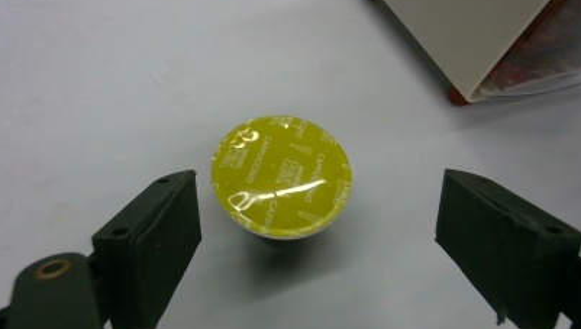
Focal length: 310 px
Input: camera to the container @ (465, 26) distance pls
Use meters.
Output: 0.166 meters
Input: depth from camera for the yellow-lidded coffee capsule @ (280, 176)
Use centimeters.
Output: 11.6 centimeters
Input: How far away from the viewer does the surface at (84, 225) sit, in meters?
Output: 0.137 meters
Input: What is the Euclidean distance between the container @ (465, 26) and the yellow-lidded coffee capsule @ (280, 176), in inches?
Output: 5.3 inches
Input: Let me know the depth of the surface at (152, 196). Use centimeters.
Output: 7.6 centimeters
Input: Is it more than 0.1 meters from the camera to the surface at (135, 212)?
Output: no
